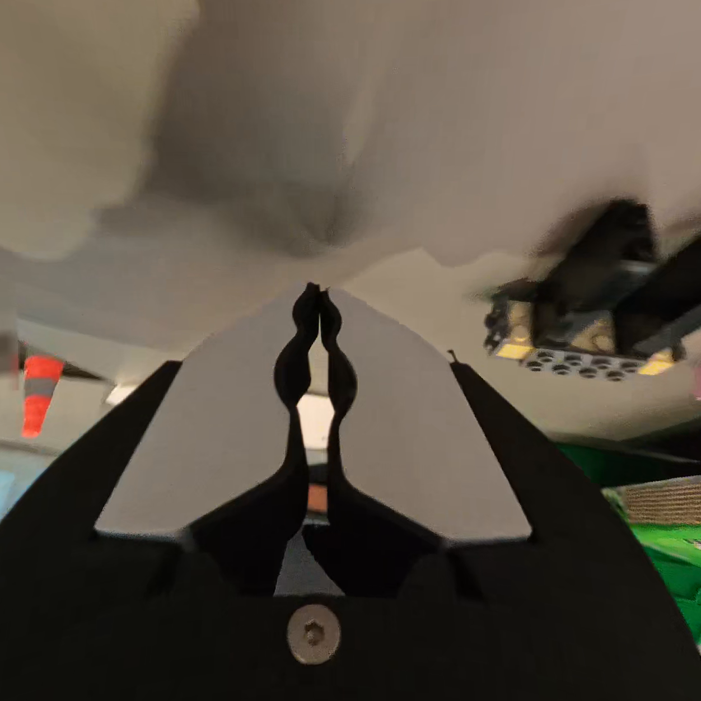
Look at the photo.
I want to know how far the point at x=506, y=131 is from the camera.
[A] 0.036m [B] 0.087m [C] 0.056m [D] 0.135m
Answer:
B
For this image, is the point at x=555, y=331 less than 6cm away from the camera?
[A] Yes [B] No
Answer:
B
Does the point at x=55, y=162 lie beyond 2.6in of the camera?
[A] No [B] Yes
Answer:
B
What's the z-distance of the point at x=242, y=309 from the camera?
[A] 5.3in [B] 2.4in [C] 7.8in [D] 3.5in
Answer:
C
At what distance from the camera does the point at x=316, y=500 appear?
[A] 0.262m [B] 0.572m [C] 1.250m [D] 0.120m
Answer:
B
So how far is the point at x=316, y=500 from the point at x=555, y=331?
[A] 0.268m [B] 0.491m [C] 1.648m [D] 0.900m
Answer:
B
